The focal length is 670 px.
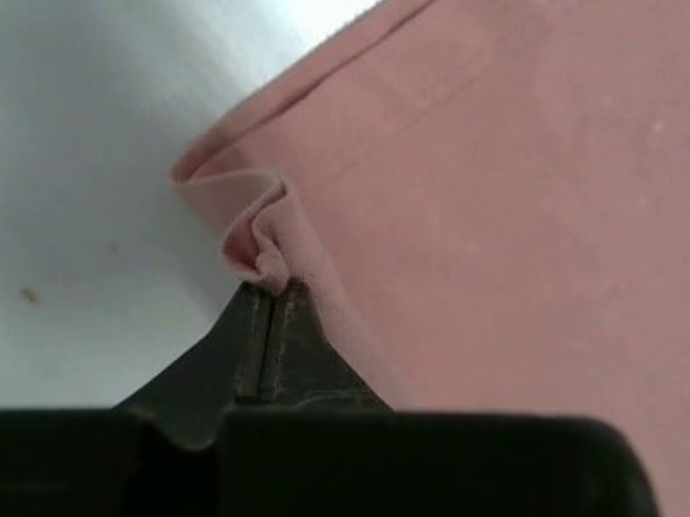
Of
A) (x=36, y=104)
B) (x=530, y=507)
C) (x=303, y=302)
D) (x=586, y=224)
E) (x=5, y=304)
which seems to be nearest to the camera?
(x=530, y=507)

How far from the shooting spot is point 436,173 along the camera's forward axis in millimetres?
203

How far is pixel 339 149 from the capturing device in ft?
0.634

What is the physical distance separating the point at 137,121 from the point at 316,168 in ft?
0.171

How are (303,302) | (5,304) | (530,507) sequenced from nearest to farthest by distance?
(530,507)
(303,302)
(5,304)

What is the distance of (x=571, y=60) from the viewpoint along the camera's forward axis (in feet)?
0.642

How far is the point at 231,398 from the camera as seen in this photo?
8.4 cm

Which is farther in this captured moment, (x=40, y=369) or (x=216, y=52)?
(x=40, y=369)

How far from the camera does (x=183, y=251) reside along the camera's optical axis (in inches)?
7.78

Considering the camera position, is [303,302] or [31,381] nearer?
[303,302]

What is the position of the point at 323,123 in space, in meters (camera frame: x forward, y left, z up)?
(0.189, 0.006, 0.038)

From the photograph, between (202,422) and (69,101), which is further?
(69,101)

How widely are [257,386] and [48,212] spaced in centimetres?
12.3

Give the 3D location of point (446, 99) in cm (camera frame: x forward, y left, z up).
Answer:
(19.3, -2.9, 4.6)

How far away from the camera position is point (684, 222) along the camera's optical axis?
230 mm

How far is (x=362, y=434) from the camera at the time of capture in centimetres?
3.5

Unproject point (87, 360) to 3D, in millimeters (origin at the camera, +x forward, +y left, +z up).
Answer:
(208, 81, -32)

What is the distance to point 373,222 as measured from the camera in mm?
206

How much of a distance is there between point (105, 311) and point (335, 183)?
0.264 feet

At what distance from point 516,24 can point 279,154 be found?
7.6 centimetres

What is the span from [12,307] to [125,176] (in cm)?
5.5

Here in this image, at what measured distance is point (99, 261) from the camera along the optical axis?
0.636 feet

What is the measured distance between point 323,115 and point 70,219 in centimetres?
7.8
